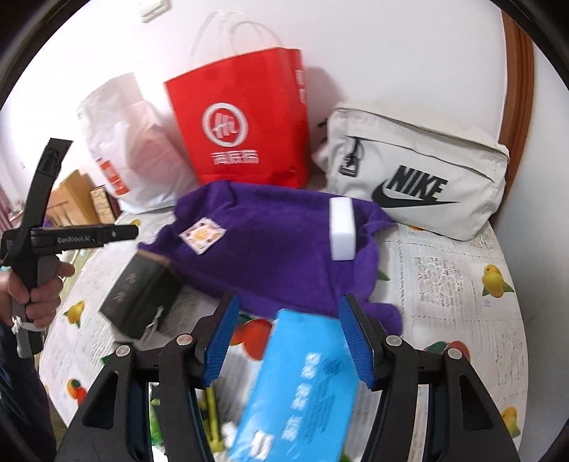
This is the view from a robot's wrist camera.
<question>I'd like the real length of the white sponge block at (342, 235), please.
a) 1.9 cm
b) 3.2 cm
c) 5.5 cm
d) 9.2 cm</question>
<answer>d)</answer>
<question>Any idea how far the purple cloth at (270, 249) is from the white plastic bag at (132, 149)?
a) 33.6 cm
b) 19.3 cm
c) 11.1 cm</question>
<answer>a)</answer>
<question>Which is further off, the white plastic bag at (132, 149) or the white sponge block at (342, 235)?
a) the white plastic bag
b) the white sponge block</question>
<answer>a)</answer>
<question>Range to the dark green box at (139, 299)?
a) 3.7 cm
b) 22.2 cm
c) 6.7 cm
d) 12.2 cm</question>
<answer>b)</answer>
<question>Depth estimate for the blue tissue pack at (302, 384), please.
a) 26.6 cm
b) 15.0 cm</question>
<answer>b)</answer>
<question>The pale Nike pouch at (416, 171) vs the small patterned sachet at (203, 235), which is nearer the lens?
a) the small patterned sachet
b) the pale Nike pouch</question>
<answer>b)</answer>
